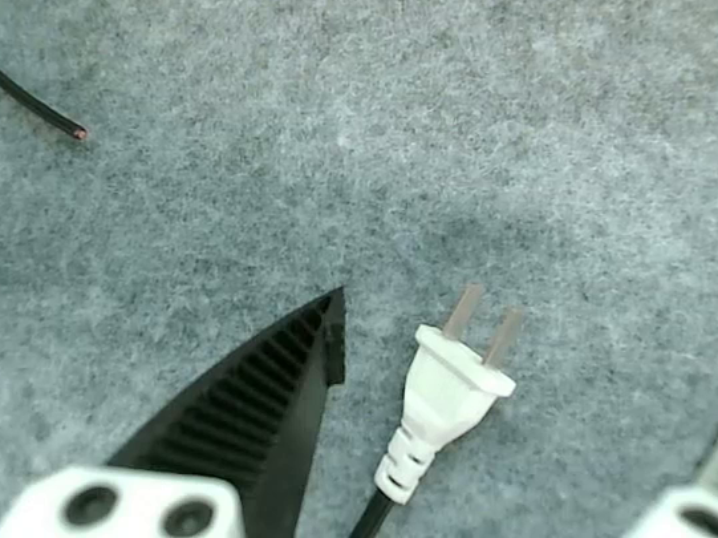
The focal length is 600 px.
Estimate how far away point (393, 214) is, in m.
0.153
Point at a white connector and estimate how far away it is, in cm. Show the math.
Pixel: (454, 385)
Edge pixels: (406, 385), (489, 409)
Apparent span = √((489 - 406)² + (409 - 385)²) = 86 px
Real span ≈ 2.0 cm
Depth = focal length × real span / apparent span = 600 × 2.0 / 86 = 14.0 cm
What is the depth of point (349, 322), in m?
0.151
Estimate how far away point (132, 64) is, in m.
0.159
